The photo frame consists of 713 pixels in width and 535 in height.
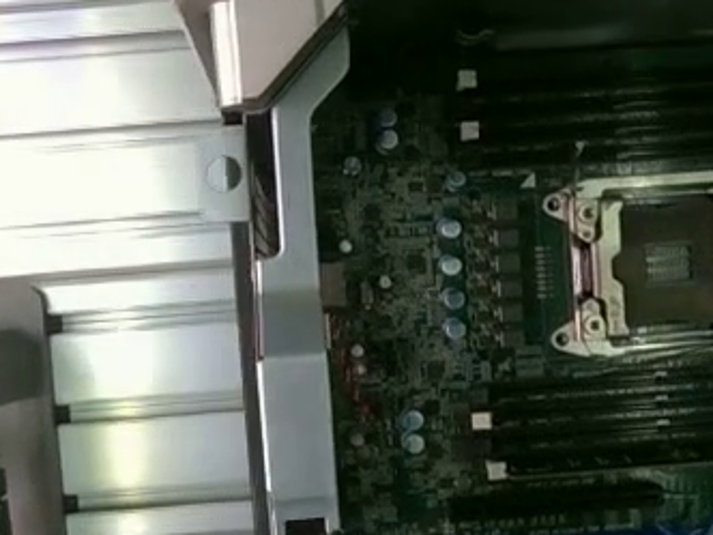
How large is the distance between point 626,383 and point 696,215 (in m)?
0.08

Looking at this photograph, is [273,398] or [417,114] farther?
[417,114]

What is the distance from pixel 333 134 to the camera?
13.90 inches

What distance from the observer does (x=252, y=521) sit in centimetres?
35.8

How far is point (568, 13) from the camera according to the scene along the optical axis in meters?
0.32

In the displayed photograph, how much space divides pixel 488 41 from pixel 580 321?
0.12 meters

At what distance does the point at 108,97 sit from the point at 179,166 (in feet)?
0.14

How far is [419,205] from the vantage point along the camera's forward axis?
0.35m

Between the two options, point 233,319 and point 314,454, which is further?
point 233,319

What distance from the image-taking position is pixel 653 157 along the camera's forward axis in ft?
1.18

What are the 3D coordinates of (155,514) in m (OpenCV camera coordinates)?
(-0.088, 0.109, 0.362)

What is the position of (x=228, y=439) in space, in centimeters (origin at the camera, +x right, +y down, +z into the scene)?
(-5.6, 7.5, 36.4)

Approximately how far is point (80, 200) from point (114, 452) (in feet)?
0.36

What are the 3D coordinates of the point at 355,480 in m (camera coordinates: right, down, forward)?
(-0.001, 0.089, 0.349)

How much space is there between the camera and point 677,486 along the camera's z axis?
356 mm

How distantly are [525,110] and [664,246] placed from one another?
81 mm

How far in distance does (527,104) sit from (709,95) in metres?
0.08

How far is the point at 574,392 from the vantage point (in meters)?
0.35

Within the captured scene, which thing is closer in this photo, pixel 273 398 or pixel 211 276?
pixel 273 398

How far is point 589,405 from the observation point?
35.3 cm

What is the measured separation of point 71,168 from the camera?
365 millimetres
